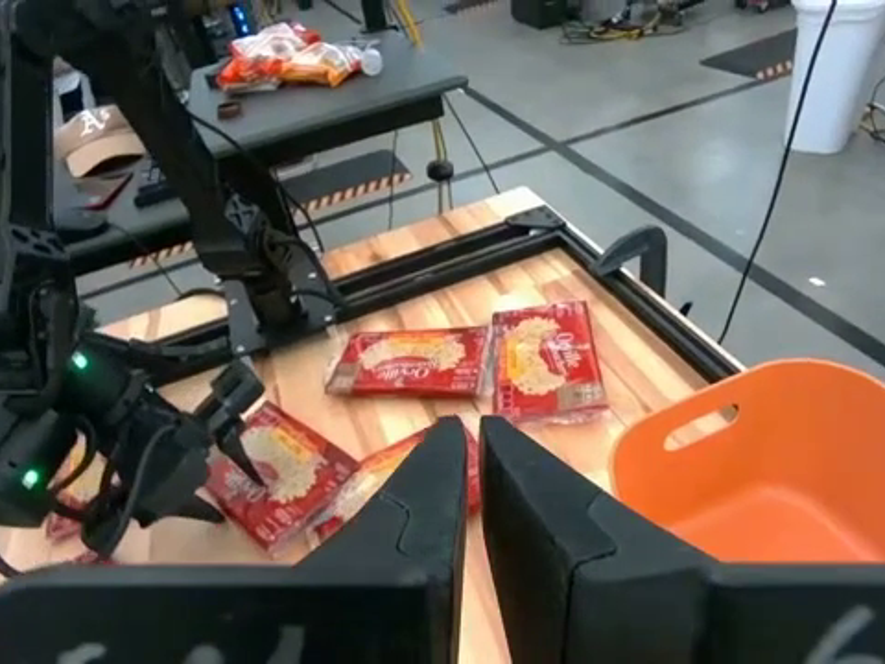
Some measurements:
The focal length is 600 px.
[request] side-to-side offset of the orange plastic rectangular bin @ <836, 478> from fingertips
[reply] Best guess: 277 mm right.
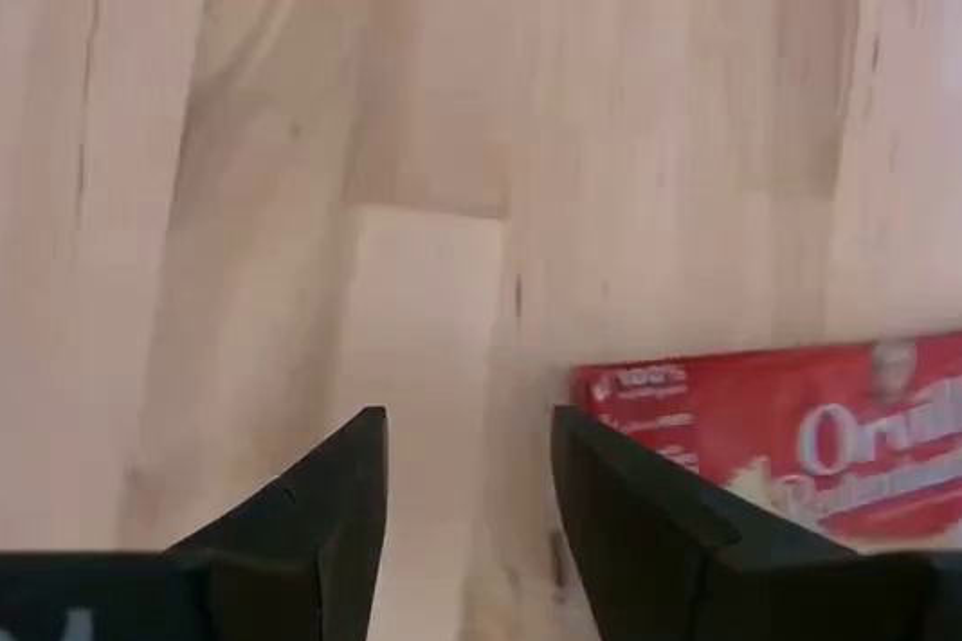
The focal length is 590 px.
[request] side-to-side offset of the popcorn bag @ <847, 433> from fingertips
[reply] Best guess: 99 mm right.
